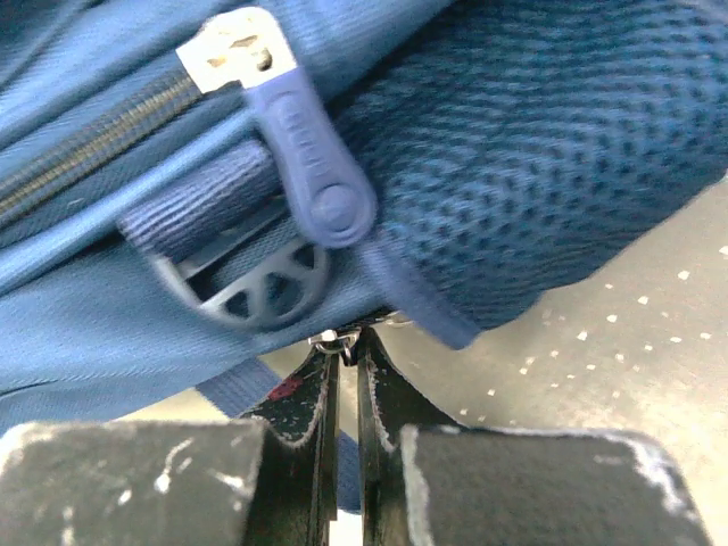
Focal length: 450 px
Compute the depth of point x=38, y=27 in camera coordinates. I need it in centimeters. 8.2
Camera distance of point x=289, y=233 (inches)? 3.6
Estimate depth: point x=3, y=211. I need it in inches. 3.3
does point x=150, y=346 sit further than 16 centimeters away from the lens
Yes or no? No
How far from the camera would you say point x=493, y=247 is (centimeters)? 8.9
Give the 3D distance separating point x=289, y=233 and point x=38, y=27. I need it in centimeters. 5.9
